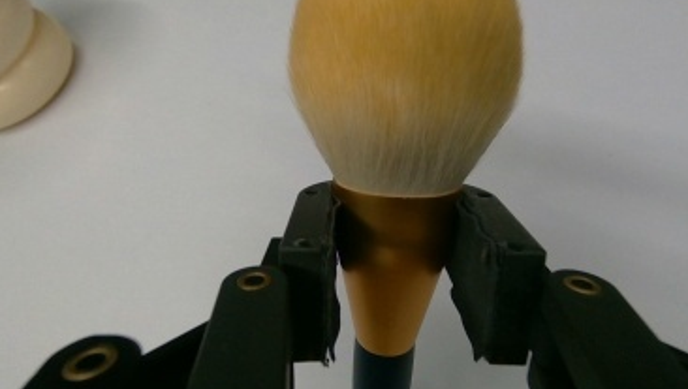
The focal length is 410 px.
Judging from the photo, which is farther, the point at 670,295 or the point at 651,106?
the point at 651,106

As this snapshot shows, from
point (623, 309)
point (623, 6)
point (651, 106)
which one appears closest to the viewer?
point (623, 309)

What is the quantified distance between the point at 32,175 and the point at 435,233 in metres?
0.28

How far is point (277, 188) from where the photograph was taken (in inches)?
8.77

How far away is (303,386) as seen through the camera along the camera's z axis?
178 mm

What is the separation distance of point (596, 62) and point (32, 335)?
0.33 m

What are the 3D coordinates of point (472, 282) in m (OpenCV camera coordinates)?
(0.026, 0.018, 0.081)

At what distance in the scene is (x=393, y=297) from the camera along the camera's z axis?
0.09 meters

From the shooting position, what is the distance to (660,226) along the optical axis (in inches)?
6.86

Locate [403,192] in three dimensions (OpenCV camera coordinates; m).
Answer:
(0.012, 0.000, 0.081)

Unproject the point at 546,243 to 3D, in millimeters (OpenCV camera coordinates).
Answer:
(91, 22, 182)

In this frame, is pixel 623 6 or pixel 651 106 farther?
pixel 623 6

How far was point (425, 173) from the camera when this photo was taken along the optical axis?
0.254 feet

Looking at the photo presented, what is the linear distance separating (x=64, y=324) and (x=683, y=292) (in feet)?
0.95

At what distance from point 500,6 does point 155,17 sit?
0.31 metres

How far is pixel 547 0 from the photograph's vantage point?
23.9cm

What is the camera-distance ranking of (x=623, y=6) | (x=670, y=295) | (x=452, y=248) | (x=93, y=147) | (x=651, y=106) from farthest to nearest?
(x=93, y=147) > (x=623, y=6) > (x=651, y=106) > (x=670, y=295) > (x=452, y=248)

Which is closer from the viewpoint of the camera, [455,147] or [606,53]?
[455,147]

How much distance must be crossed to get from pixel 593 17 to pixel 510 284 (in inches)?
8.90

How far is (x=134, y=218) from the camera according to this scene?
0.23 metres

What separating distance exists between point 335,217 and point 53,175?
254 millimetres

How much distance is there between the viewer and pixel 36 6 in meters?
0.35

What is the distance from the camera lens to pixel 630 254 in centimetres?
17.2
